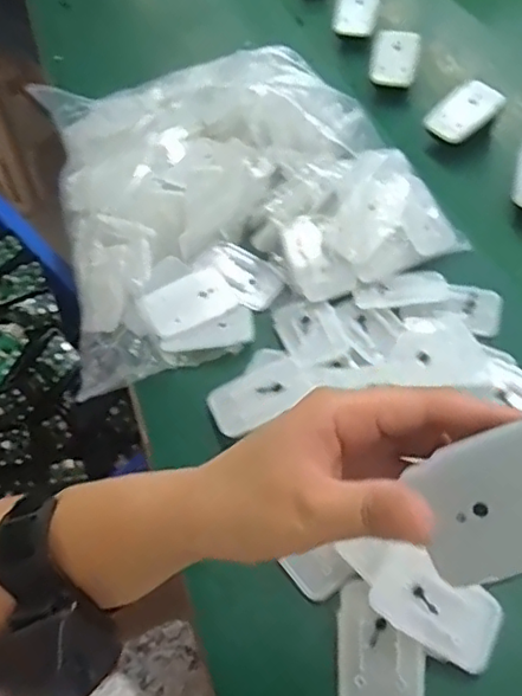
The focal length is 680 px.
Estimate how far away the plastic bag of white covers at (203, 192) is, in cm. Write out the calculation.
Endpoints: (80, 314), (467, 247)
True size ≈ 33.3 cm
Apparent size = sqrt((467 - 80)^2 + (314 - 247)^2) = 393 px
Distance from the camera = focal length * true size / apparent size = 680 * 33.3 / 393 = 57.6 cm
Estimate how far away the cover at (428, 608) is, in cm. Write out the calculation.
Endpoints: (374, 576), (494, 647)
True size ≈ 7.7 cm
Apparent size = sqrt((494 - 374)^2 + (647 - 576)^2) = 139 px
Distance from the camera = focal length * true size / apparent size = 680 * 7.7 / 139 = 37.7 cm
